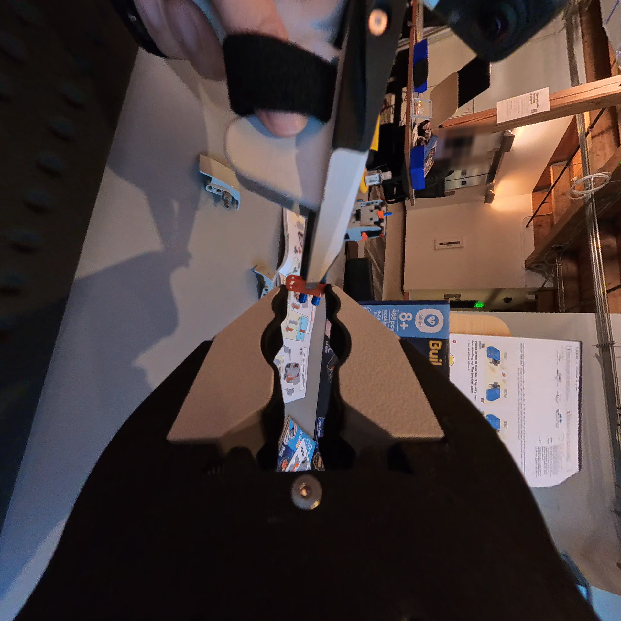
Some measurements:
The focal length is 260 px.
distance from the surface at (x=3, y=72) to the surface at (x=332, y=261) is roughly 175 millimeters
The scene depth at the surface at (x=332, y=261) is 133 millimeters.
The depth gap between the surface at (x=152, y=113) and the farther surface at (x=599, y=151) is 3805 millimeters.
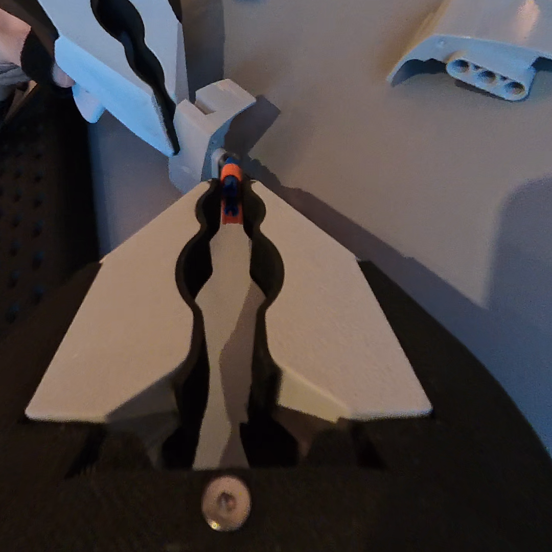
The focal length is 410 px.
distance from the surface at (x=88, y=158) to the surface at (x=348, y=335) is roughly 235 millimeters
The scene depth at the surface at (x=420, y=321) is 85 millimeters.
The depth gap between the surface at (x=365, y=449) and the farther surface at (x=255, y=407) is 84 millimeters.
